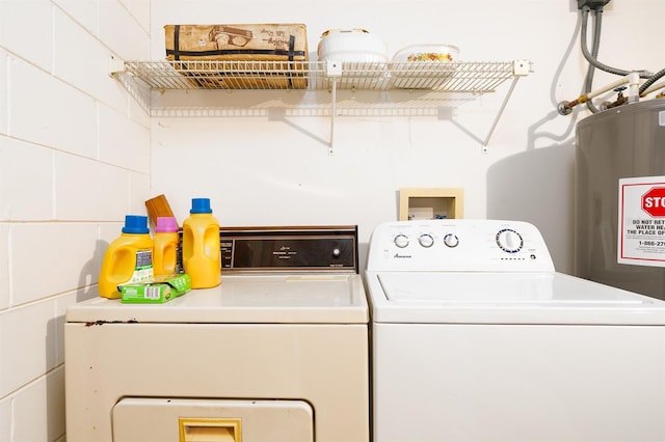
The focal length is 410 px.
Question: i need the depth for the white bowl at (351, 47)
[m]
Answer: The white bowl at (351, 47) sits about 1.461 metres away.

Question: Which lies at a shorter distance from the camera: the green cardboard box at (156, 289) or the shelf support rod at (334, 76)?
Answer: It's the green cardboard box.

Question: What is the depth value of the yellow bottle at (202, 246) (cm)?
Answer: 123.7 centimetres, roughly.

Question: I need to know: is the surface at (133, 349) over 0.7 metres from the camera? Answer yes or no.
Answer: yes

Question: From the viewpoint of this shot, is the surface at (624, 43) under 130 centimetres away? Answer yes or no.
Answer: no

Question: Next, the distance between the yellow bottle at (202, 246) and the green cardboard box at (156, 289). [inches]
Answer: The distance is about 9.0 inches.

